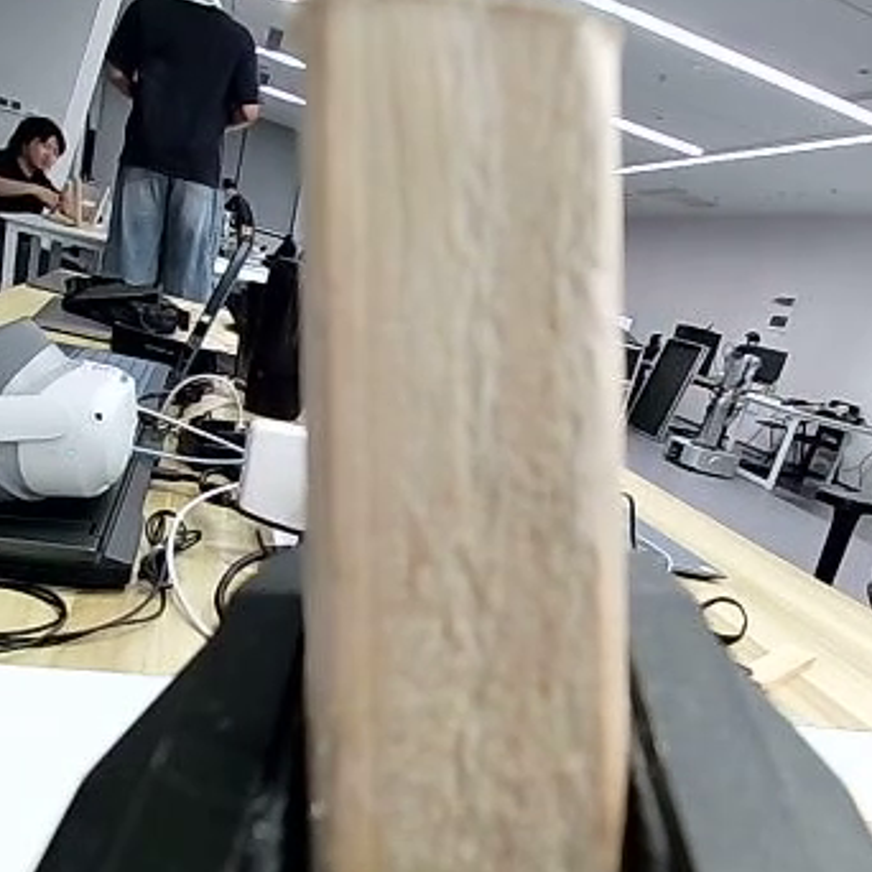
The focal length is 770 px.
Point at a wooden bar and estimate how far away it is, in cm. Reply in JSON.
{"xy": [465, 587], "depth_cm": 5.8}
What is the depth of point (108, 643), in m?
0.432
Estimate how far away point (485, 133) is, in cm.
5.8
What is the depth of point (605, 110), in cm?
5.9
